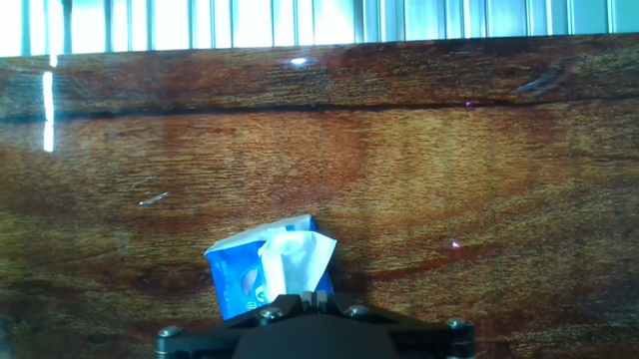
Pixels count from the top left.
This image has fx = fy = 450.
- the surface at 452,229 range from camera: 43 cm
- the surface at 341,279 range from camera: 42 cm
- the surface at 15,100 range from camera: 43 cm
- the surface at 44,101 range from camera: 43 cm
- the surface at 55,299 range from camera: 42 cm
